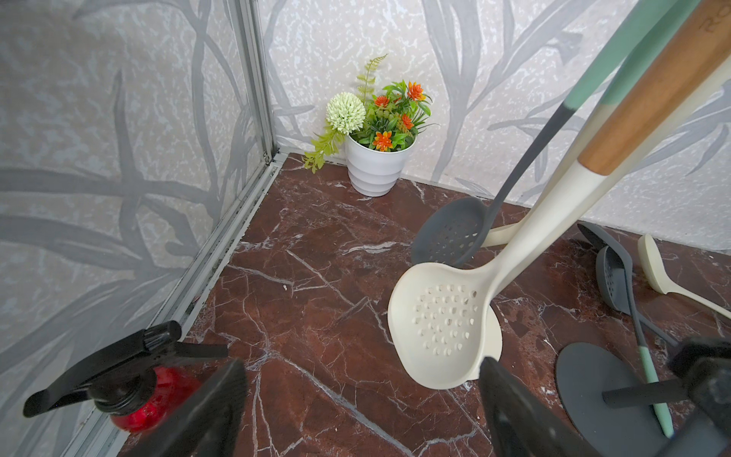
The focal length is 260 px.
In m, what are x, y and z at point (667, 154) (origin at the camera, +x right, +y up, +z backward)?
(0.559, 0.125, -0.471)

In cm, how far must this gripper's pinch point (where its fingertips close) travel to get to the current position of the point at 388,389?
26.9

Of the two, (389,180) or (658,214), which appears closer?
(389,180)

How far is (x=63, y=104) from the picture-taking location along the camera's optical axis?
0.742 feet

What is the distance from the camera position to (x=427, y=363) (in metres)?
0.253

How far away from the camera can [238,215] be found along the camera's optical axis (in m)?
0.457

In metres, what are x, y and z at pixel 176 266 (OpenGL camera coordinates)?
(-0.296, -0.057, -0.404)

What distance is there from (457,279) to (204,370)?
0.309 meters

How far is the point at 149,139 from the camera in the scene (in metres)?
0.314

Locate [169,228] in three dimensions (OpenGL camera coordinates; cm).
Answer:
(-28.5, -0.2, -37.5)

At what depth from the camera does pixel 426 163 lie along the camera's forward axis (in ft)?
1.872

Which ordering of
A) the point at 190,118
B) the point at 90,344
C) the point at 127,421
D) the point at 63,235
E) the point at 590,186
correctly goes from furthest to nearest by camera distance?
the point at 190,118, the point at 90,344, the point at 63,235, the point at 127,421, the point at 590,186

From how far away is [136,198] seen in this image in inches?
12.30

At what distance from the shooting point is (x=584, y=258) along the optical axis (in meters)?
0.496

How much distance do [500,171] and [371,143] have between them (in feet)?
1.020

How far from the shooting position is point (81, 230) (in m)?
0.261

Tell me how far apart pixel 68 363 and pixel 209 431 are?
0.345 m

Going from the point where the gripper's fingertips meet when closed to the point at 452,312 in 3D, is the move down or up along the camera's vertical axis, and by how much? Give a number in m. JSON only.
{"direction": "down", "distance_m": 0.026}

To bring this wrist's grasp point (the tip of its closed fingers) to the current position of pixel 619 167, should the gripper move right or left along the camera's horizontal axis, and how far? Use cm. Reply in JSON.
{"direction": "right", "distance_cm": 13.1}

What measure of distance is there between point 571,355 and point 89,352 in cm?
62.6

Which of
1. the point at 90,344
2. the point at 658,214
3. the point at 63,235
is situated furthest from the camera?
the point at 658,214

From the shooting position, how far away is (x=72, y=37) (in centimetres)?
22.2

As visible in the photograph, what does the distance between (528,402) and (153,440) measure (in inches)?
3.79

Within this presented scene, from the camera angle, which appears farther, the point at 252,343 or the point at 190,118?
the point at 190,118

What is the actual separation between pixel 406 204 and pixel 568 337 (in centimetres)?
33.0

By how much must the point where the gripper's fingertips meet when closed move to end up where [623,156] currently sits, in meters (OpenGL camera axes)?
(0.129, 0.084, -0.032)
